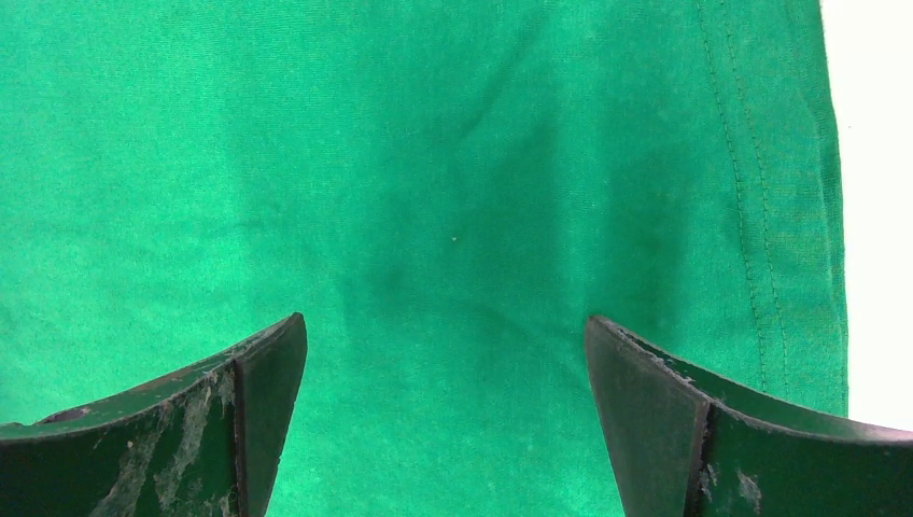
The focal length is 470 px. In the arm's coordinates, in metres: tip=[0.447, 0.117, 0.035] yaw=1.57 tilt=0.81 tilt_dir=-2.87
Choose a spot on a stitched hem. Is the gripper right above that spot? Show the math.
Stitched hem: pixel (764, 215)
Going straight down, the gripper lands at: (457, 315)
Gap right in the image ≈ 0.094 m
Gap up in the image ≈ 0.035 m
Image right, in the arm's axes = (cos(yaw), sin(yaw)) = (cos(1.57), sin(1.57)) = (0.001, 1.000)
Image up, in the arm's axes = (-sin(yaw), cos(yaw)) = (-1.000, 0.001)
Move = gap right · image right + gap up · image up = 0.094 · (0.001, 1.000) + 0.035 · (-1.000, 0.001) = (-0.035, 0.094) m
New position = tip + move = (0.447, 0.117) + (-0.035, 0.094) = (0.412, 0.211) m
Distance to move = √((-0.035)² + 0.094²) = 0.100 m
Lined up (within 0.02 m)? 0.100 ≥ 0.02, so no
